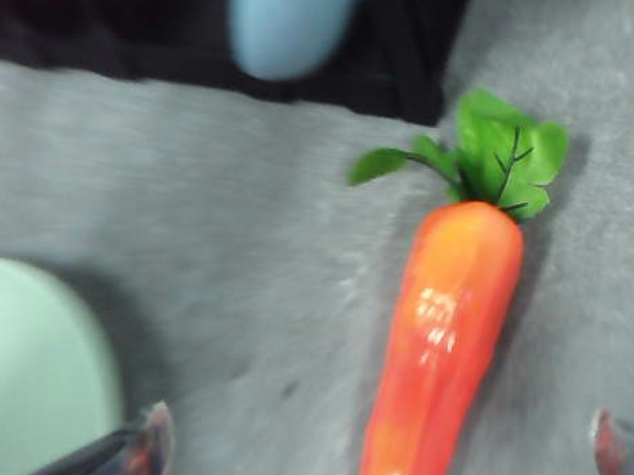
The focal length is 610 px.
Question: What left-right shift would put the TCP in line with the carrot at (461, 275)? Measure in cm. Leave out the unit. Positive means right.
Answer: 2.6

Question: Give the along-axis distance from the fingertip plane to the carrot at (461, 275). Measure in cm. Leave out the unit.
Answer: 8.2

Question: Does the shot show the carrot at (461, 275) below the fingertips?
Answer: no

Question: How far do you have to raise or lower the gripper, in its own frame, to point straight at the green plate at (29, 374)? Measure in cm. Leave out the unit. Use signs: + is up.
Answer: -5.5

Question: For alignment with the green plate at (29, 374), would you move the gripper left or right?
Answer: left

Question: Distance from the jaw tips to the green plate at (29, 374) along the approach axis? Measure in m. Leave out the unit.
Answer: 0.132

